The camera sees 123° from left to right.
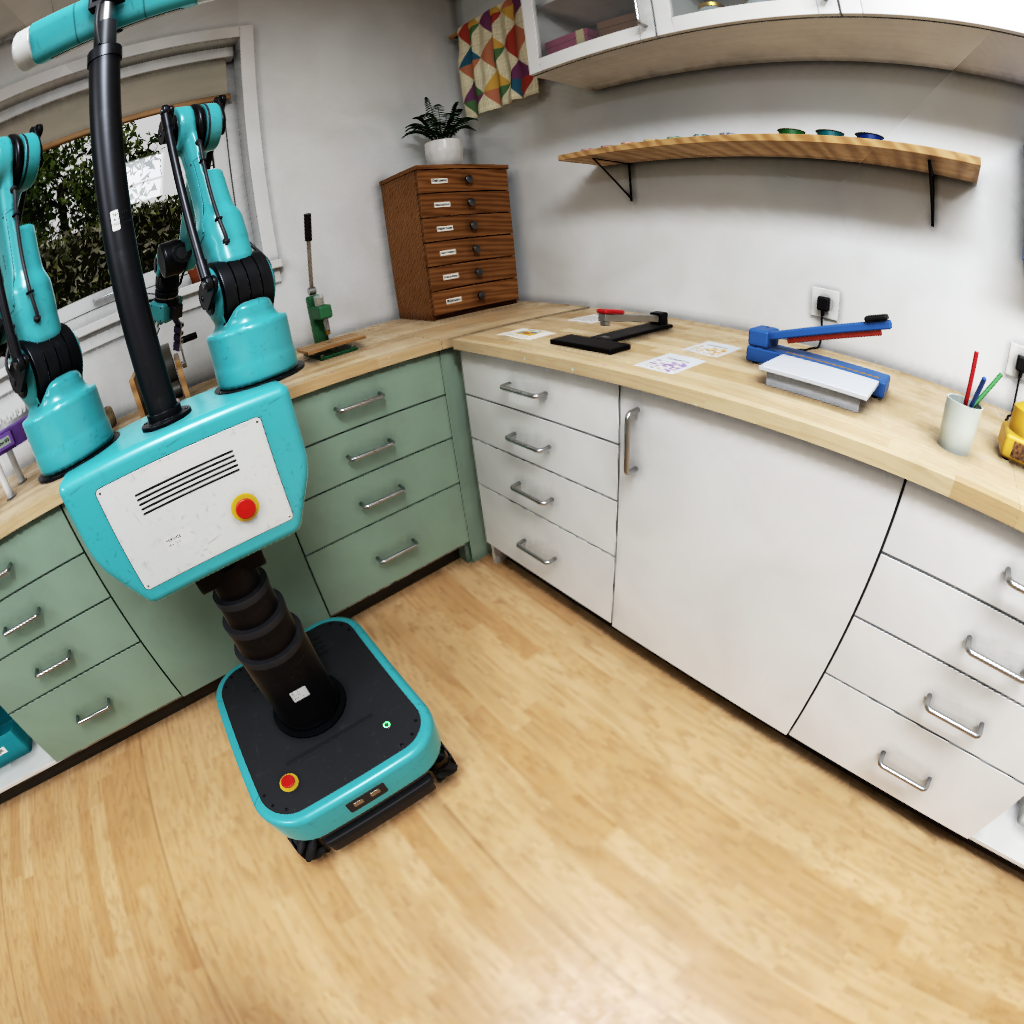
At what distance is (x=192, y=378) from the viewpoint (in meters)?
1.421

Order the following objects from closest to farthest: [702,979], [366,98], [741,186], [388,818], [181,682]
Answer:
[702,979]
[388,818]
[741,186]
[181,682]
[366,98]

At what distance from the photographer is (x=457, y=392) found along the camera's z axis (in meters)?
1.493

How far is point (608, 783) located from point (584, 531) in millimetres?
666

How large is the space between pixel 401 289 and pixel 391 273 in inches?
3.95

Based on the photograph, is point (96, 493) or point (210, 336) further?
point (210, 336)

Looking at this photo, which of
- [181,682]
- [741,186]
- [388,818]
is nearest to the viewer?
[388,818]

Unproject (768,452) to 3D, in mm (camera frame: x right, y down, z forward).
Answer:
(455, -106, 757)

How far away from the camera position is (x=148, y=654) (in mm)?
1069

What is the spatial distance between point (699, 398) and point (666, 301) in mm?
816

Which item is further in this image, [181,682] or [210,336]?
[181,682]

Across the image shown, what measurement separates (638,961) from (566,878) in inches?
10.23

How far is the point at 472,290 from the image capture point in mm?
1721

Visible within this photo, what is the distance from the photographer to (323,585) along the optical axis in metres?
1.417

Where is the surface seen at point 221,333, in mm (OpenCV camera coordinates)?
(-463, -284, 625)

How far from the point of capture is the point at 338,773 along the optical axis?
0.863m

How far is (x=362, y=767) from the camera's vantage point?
34.52 inches

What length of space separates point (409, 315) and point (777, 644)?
1.734 metres

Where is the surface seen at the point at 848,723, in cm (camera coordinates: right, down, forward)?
(73.7, 46.3, 79.0)

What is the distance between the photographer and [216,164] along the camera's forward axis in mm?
1211

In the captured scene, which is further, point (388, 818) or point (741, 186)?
point (741, 186)

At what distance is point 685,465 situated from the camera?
921 millimetres

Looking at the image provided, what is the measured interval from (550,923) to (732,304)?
1.694m
